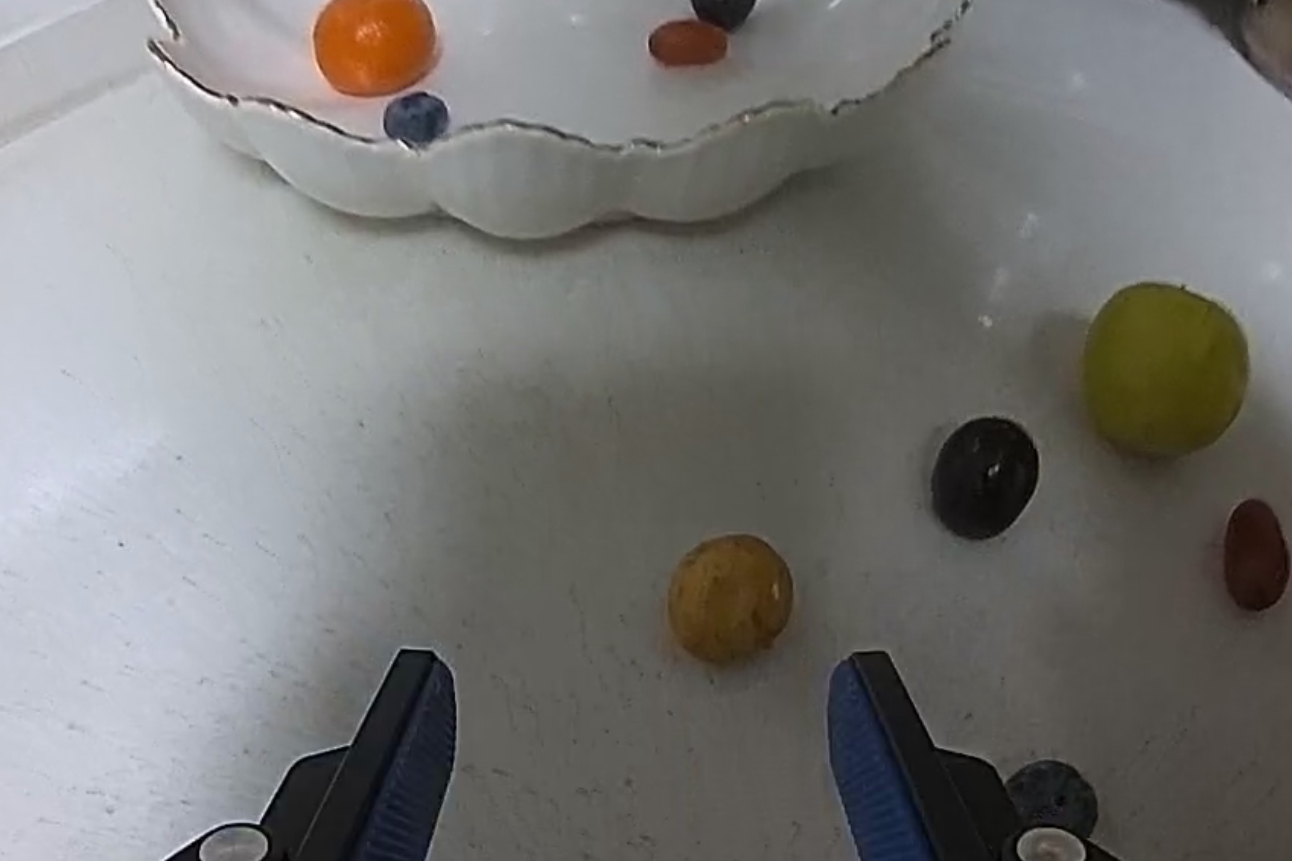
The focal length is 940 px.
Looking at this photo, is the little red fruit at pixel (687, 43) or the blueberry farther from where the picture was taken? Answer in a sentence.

Of the two, the little red fruit at pixel (687, 43) and the blueberry, the farther is the little red fruit.

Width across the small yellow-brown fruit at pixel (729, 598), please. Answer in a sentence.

Width-wise, the small yellow-brown fruit at pixel (729, 598) comes in at 2.7 centimetres.

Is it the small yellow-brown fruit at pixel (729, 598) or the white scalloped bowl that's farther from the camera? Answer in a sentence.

Of the small yellow-brown fruit at pixel (729, 598) and the white scalloped bowl, the one with the larger depth is the white scalloped bowl.

